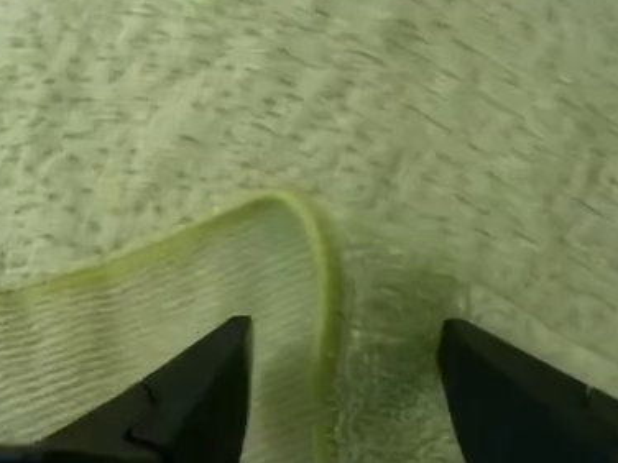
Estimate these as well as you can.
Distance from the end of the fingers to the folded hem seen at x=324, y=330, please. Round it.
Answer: It's 0.01 m.
